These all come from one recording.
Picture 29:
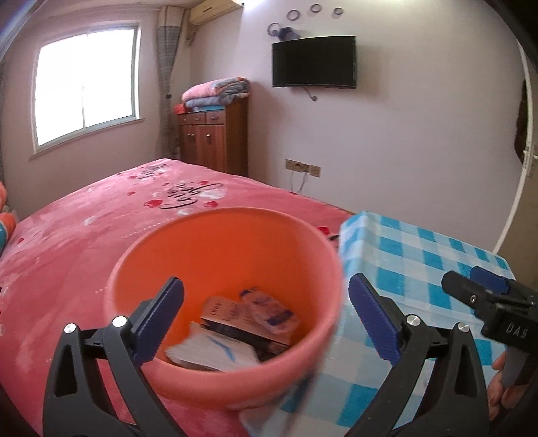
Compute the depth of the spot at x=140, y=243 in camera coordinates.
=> 0.189 m
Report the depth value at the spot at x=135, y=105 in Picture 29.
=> 1.852 m
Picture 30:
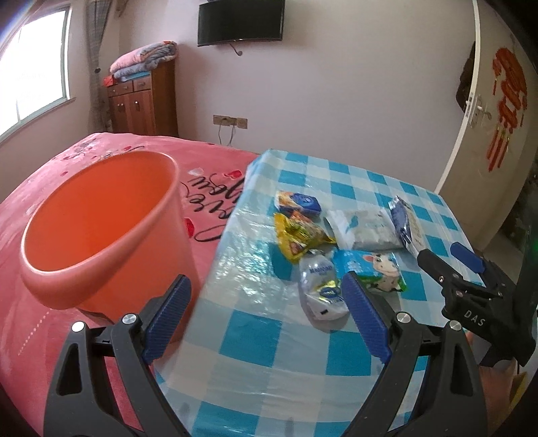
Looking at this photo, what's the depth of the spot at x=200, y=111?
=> 1.662 m
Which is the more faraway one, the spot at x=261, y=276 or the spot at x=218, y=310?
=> The spot at x=261, y=276
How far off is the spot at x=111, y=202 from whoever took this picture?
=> 0.245 m
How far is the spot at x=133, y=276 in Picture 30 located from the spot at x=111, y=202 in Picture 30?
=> 0.185 m
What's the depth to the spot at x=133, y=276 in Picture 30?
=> 0.130 m
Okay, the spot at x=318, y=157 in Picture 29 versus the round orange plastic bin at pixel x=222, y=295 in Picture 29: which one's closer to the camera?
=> The round orange plastic bin at pixel x=222, y=295 in Picture 29
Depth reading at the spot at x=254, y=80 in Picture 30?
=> 1.326 m
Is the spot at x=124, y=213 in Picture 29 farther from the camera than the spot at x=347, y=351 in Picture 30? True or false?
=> True
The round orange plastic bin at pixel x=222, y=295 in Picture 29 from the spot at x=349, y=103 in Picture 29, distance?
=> 1.524 m
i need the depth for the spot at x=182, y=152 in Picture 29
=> 2.320 m
